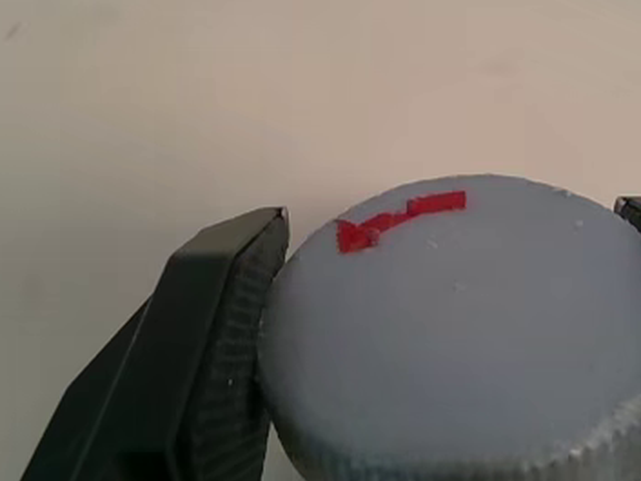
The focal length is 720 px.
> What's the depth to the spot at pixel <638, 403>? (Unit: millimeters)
Around 64 millimeters.
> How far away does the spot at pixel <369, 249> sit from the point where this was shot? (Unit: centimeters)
Maybe 8.2 centimeters.
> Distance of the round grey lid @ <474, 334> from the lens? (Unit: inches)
Around 2.8 inches.
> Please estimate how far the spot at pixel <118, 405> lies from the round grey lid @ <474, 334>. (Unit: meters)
I'd say 0.033 meters.
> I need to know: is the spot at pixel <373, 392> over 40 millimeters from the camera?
Yes
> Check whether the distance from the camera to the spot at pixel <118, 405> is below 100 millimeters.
Yes
